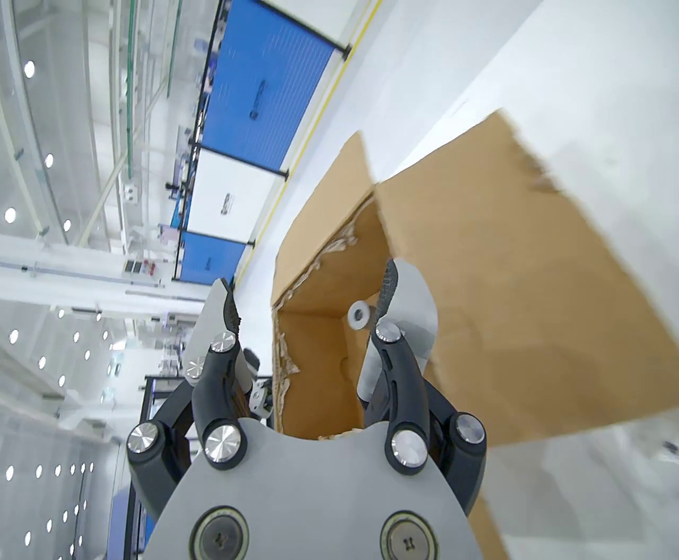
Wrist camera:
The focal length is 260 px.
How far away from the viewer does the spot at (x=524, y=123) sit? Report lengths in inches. about 11.2 inches
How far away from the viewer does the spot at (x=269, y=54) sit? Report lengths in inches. about 85.9 inches
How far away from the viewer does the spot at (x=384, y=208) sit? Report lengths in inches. about 10.2 inches
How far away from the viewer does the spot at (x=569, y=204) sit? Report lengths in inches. about 6.0 inches
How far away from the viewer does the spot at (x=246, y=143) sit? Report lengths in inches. about 110.7 inches
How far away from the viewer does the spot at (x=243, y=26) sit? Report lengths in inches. about 78.2 inches
